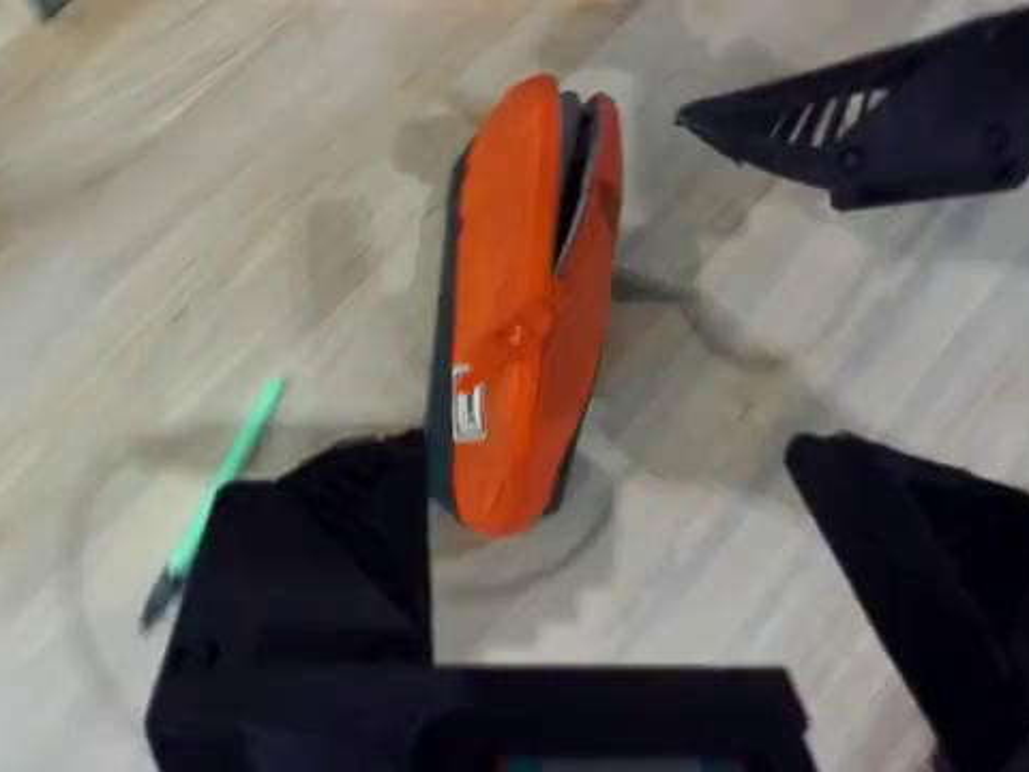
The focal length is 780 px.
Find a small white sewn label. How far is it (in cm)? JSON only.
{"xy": [470, 419], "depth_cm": 37.2}
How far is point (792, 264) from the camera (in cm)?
47.7
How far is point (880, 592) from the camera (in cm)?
15.1
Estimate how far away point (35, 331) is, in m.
0.404
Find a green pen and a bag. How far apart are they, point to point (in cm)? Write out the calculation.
Green pen: pixel (236, 462), depth ≈ 40.5 cm
Bag: pixel (532, 234), depth ≈ 35.2 cm
Difference across the image ≈ 18.2 cm
Depth difference = 40.5 - 35.2 = 5.3 cm
Total distance = √(difference across the image² + depth difference²) = √(18.2² + 5.3²) = 19.0 cm
